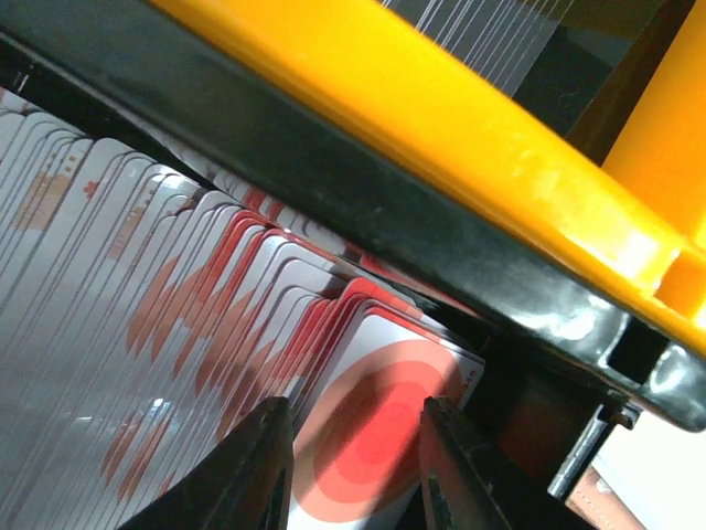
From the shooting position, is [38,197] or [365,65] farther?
[38,197]

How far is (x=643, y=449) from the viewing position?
0.14 metres

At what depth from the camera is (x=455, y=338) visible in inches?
4.56

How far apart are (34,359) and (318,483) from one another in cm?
6.8

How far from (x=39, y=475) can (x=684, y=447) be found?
18.8cm

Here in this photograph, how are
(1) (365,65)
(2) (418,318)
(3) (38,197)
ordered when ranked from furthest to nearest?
(2) (418,318) → (3) (38,197) → (1) (365,65)

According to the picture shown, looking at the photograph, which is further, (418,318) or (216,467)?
(418,318)

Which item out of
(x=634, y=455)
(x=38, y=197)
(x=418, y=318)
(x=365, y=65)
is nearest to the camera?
(x=365, y=65)

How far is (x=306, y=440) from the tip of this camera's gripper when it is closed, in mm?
14

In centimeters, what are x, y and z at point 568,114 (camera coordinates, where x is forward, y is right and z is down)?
(11.1, 5.7, -4.0)

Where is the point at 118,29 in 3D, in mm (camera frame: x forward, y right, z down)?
(41, -22, -23)

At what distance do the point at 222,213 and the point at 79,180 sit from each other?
2.8 cm

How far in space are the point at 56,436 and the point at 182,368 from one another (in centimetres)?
2.8

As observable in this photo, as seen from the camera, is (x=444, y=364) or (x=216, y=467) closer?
(x=216, y=467)

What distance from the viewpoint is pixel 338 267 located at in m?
0.10

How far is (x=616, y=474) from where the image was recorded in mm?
141

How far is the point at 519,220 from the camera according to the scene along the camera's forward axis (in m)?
0.05

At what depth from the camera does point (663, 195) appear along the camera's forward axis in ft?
0.33

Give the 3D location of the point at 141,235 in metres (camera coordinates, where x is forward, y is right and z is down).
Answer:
(0.090, -0.044, -0.006)

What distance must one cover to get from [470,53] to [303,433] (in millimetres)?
99

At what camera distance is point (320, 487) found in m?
0.10

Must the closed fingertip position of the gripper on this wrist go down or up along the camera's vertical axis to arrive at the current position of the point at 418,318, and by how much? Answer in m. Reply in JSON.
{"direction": "up", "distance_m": 0.022}

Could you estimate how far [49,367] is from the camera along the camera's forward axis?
0.09 meters

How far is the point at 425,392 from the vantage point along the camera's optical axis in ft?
0.37

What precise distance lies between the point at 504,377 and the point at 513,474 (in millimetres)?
57

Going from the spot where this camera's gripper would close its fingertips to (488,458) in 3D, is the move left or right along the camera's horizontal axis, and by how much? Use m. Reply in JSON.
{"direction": "right", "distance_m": 0.020}

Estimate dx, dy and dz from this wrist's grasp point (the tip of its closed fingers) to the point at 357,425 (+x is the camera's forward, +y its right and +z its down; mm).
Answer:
(11, 1, 4)
